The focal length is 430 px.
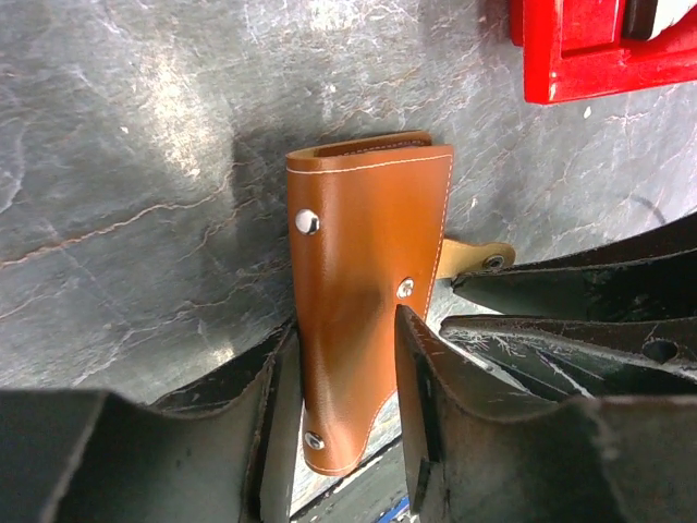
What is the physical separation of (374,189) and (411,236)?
3.1 cm

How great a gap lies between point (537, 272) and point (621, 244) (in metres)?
0.034

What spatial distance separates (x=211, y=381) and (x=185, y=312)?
0.045 meters

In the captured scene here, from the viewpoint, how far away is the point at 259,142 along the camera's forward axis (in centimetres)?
11.7

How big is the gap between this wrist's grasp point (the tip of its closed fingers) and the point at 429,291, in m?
0.040

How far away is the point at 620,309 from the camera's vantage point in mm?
181

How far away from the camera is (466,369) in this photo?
0.092 m

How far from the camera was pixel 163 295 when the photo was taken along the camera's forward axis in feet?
0.381

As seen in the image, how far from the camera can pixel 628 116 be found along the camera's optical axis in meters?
0.269

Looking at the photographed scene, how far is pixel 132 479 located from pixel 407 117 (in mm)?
136

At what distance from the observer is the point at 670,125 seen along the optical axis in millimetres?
324

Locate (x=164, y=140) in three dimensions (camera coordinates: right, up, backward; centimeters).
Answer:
(-4.6, 2.9, -10.1)

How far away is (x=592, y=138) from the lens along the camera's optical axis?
0.248 metres

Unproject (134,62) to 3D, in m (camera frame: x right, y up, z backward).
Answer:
(-0.048, 0.043, -0.092)

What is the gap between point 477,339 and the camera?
0.179m

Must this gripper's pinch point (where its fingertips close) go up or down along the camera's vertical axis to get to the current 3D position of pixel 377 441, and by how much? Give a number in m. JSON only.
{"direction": "down", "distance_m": 0.074}

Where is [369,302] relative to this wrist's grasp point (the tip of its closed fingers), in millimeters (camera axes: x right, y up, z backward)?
(7, 7, 12)

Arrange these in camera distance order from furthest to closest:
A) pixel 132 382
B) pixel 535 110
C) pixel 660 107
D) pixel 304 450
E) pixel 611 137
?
pixel 660 107 > pixel 611 137 > pixel 535 110 > pixel 304 450 > pixel 132 382

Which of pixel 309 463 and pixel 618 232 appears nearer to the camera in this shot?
pixel 309 463

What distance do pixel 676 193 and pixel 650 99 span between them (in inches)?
7.06

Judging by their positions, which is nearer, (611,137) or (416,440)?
(416,440)

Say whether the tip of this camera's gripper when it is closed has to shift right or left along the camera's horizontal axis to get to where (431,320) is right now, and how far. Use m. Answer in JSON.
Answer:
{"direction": "right", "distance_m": 0.040}

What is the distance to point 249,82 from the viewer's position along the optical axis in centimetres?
10.9

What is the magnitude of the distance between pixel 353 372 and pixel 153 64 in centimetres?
10.2

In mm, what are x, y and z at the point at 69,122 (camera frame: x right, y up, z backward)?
(-60, 29, -88)

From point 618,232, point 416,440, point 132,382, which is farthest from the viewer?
point 618,232

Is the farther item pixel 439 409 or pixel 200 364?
pixel 200 364
